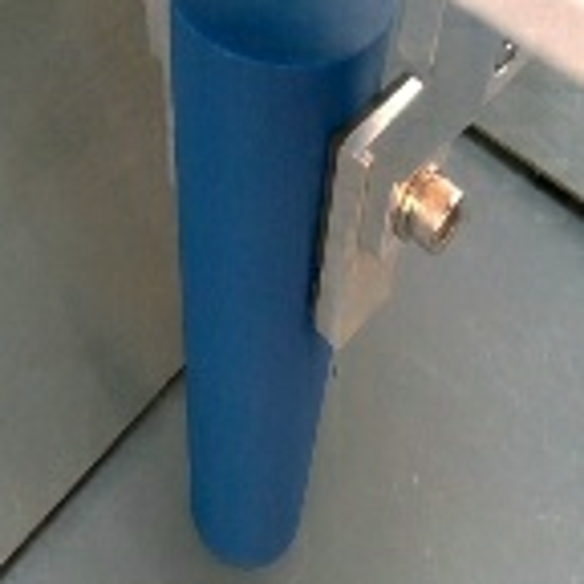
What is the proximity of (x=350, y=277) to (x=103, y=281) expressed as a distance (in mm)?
117

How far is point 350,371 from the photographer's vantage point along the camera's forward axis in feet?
0.857

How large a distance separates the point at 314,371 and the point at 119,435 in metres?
0.092

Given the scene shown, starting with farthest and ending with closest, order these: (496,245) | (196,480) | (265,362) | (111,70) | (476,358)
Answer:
(496,245) > (476,358) > (111,70) > (196,480) > (265,362)

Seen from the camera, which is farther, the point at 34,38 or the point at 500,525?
the point at 500,525

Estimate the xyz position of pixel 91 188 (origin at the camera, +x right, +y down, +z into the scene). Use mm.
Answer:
(-70, -27, 219)

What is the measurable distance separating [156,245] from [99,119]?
0.129ft

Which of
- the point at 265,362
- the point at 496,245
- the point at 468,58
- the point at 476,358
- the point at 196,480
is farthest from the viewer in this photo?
the point at 496,245

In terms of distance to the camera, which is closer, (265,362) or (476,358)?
(265,362)

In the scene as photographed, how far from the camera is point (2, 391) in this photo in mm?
198

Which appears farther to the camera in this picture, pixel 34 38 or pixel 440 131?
pixel 34 38

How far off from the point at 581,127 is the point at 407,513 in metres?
0.172

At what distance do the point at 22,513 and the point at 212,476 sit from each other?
67 mm

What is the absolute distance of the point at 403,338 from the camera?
0.273 m

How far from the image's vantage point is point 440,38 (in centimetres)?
11.3

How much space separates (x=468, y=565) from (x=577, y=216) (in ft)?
0.516

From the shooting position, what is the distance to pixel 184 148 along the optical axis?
13.3 cm

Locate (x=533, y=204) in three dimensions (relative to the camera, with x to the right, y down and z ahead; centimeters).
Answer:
(11.6, -3.1, 32.3)

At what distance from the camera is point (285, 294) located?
0.144 metres

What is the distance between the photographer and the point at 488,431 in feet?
0.834

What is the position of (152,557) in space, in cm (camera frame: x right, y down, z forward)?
(-4.8, 6.9, 21.2)

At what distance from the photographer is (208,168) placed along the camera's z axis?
0.128 metres

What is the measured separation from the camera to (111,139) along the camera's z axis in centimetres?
22.5
